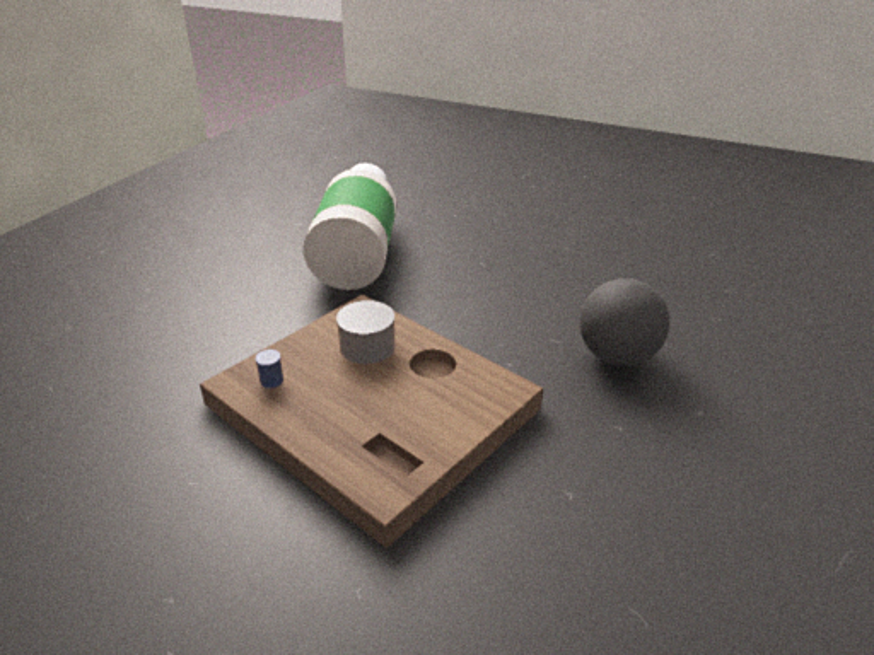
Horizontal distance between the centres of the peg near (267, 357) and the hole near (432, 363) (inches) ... 2.9
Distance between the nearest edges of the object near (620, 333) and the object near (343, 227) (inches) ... 4.5
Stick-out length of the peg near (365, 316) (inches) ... 0.7
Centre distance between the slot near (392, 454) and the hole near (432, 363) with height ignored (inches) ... 2.4
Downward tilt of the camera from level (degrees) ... 35
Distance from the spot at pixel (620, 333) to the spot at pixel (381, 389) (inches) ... 4.4
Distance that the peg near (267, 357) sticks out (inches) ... 0.5
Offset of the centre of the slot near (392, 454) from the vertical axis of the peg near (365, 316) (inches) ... 2.9
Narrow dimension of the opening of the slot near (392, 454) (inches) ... 0.4
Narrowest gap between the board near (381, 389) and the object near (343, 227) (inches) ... 0.9
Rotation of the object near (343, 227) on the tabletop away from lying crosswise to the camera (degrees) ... 87
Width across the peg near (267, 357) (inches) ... 0.4
